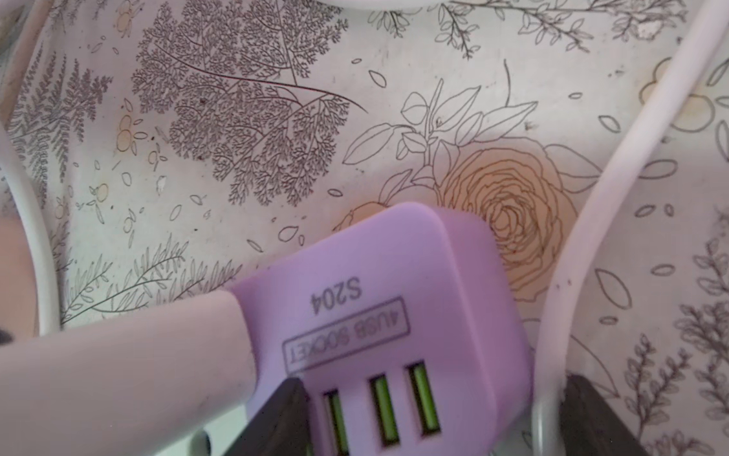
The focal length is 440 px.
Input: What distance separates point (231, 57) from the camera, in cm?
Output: About 17.9 cm
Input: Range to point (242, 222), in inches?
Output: About 6.6 in
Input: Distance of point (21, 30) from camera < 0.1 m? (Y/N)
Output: N
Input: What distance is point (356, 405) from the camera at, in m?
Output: About 0.099 m
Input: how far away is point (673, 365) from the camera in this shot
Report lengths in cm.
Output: About 8.9 cm
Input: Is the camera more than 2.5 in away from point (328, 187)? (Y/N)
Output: Y
